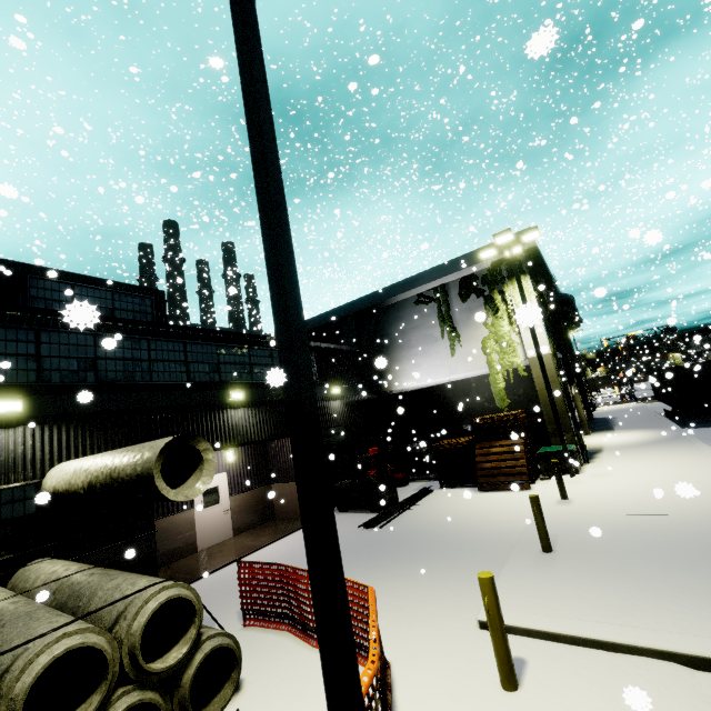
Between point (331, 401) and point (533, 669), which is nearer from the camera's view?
point (533, 669)

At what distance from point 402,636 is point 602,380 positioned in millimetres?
88532

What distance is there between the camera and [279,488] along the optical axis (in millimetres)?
15688

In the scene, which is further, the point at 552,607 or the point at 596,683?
the point at 552,607

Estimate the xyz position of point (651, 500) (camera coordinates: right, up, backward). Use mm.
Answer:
(7996, -3916, -9602)

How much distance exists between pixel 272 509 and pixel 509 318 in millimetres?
14191

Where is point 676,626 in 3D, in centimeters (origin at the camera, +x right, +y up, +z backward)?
(433, -366, -480)

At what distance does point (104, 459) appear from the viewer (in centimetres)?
679

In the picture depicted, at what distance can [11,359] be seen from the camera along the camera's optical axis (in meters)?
8.56

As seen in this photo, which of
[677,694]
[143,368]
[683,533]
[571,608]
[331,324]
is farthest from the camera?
[331,324]

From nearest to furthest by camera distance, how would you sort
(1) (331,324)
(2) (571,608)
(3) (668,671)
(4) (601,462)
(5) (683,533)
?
(3) (668,671), (2) (571,608), (5) (683,533), (4) (601,462), (1) (331,324)

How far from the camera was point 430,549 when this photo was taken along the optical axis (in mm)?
9375

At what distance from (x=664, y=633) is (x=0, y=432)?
41.4 ft

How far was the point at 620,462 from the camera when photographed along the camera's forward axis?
1438 centimetres

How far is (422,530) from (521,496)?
14.1 feet

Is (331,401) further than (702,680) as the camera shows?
Yes

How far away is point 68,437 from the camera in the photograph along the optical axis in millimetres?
8953

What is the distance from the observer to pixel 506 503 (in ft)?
39.9

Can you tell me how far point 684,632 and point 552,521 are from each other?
4828 millimetres

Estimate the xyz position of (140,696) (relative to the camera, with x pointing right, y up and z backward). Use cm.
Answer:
(-259, -410, -429)

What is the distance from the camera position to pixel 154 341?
11.5 meters

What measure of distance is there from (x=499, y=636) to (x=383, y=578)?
4.15 m

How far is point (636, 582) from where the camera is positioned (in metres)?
5.97
